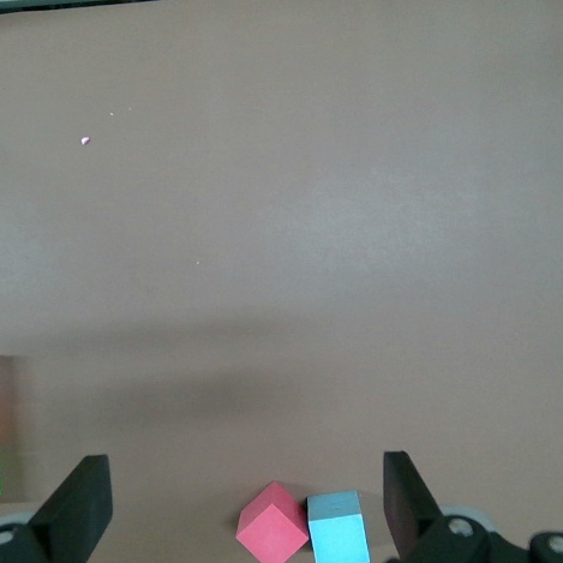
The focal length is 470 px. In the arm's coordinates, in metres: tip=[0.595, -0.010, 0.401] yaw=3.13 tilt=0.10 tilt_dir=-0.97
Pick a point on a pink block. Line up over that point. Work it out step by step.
Pink block: at (271, 531)
Going straight down, the gripper lands at: (286, 327)
Offset right in the image ~ -0.017 m
Offset up in the image ~ -0.225 m
Image right, in the arm's axes = (cos(yaw), sin(yaw)) = (cos(3.13), sin(3.13)) = (-1.000, 0.012)
Image up, in the arm's axes = (-sin(yaw), cos(yaw)) = (-0.012, -1.000)
Move = offset right * image right + offset up * image up = -0.017 * (-1.000, 0.012) + (-0.225) * (-0.012, -1.000) = (0.020, 0.225) m
Goal = tip + move = (0.595, -0.010) + (0.020, 0.225) = (0.615, 0.215) m
Distance to move = sqrt(0.020**2 + 0.225**2) = 0.226 m
Lined up before moving (within 0.02 m)? 0.226 >= 0.02, so no
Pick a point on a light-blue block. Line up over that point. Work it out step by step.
Light-blue block: at (336, 522)
Going straight down, the gripper lands at: (286, 327)
Offset right in the image ~ 0.056 m
Offset up in the image ~ -0.216 m
Image right, in the arm's axes = (cos(yaw), sin(yaw)) = (cos(3.13), sin(3.13)) = (-1.000, 0.012)
Image up, in the arm's axes = (-sin(yaw), cos(yaw)) = (-0.012, -1.000)
Move = offset right * image right + offset up * image up = 0.056 * (-1.000, 0.012) + (-0.216) * (-0.012, -1.000) = (-0.053, 0.217) m
Goal = tip + move = (0.595, -0.010) + (-0.053, 0.217) = (0.542, 0.207) m
Distance to move = sqrt((-0.053)**2 + 0.217**2) = 0.223 m
Lined up before moving (within 0.02 m)? 0.223 >= 0.02, so no
